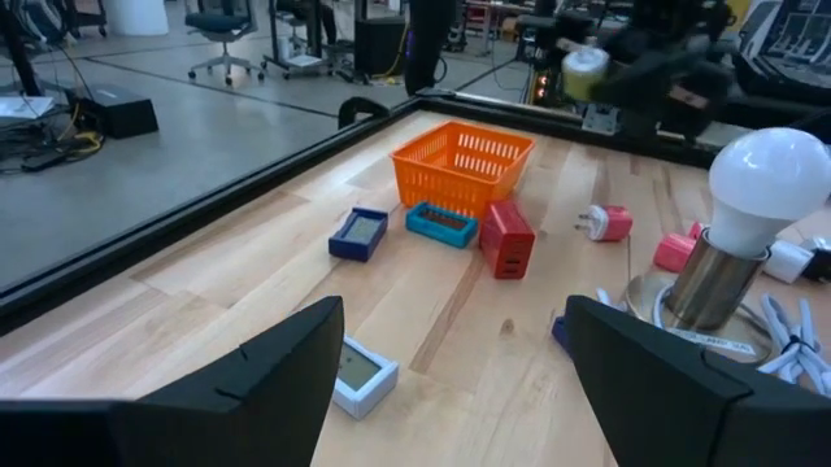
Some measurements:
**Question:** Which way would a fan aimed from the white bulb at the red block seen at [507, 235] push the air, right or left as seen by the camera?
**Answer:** left

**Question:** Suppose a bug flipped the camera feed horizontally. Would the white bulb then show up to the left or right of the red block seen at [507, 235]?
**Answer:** left

